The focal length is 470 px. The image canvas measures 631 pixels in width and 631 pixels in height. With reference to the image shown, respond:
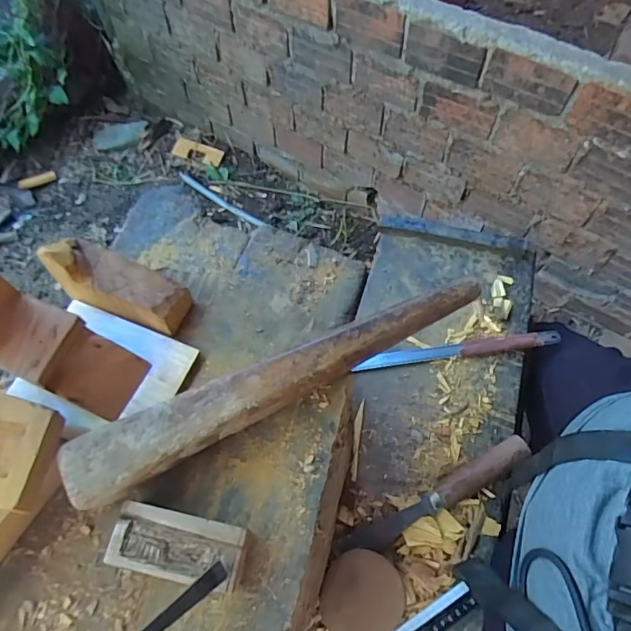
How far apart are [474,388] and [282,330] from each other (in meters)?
0.304

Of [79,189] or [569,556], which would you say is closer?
[569,556]

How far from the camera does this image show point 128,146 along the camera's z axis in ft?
5.427

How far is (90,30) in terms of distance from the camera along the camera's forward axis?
5.067ft

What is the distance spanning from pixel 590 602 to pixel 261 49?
4.415ft

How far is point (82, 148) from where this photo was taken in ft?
5.414

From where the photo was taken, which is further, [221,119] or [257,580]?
[221,119]

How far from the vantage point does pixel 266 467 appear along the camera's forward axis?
1.410 ft

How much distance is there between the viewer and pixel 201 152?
5.440 ft

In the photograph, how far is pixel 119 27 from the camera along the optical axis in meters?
1.509

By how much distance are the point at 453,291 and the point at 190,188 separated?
1.294 meters

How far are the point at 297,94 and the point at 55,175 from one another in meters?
0.890

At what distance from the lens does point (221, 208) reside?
1.550 meters

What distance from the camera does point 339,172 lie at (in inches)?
57.52

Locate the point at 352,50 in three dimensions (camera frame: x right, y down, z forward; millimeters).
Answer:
(87, -623, 1105)

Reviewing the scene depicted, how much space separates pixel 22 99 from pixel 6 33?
182 millimetres

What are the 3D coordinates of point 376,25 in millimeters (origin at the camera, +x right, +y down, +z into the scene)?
(132, -628, 1021)

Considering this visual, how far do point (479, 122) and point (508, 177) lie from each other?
14.6 centimetres

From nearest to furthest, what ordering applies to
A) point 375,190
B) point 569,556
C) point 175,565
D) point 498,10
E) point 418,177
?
point 569,556
point 175,565
point 418,177
point 375,190
point 498,10

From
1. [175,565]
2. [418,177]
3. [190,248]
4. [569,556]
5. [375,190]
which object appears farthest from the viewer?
[375,190]

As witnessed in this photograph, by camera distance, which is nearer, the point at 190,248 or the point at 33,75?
the point at 190,248

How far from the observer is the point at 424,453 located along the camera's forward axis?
60.5cm

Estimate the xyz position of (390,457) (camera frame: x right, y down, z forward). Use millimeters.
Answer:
(97, 183, 608)
